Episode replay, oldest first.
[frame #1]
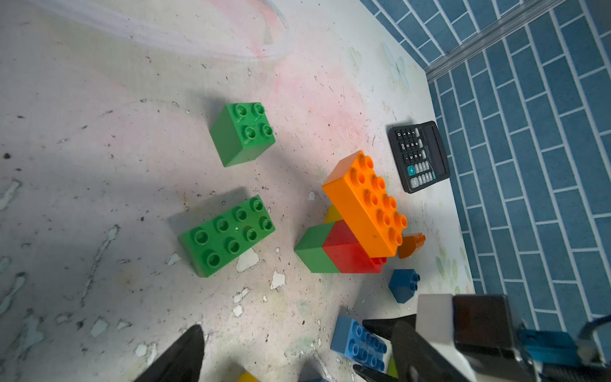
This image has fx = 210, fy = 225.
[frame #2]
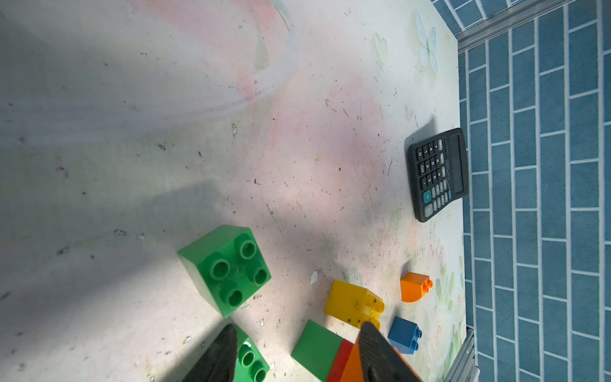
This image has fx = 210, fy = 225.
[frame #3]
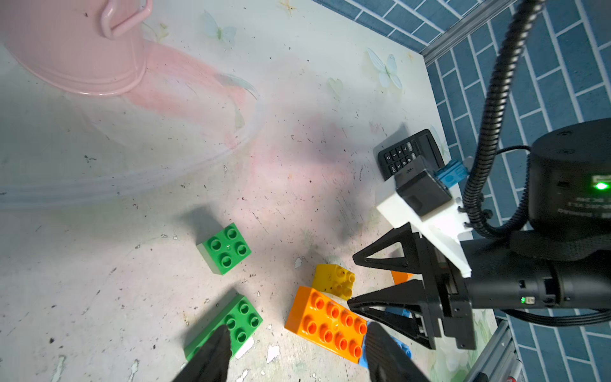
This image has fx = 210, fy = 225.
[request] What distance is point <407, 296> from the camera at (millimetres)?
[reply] 191 millimeters
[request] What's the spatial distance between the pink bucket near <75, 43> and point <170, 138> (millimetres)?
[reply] 84 millimeters
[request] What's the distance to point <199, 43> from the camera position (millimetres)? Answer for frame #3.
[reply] 251 millimeters
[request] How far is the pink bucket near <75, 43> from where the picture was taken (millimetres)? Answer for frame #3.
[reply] 146 millimeters
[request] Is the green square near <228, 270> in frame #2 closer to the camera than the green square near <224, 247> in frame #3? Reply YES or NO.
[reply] YES
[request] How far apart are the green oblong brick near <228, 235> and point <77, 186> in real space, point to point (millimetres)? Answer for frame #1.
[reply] 88 millimeters
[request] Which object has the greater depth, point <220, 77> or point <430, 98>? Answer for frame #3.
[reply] point <430, 98>
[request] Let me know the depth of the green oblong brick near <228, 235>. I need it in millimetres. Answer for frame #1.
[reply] 152 millimeters
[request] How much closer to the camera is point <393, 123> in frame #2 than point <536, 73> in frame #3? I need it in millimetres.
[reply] 176 millimeters
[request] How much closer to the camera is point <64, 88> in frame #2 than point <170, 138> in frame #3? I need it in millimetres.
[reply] 118 millimeters
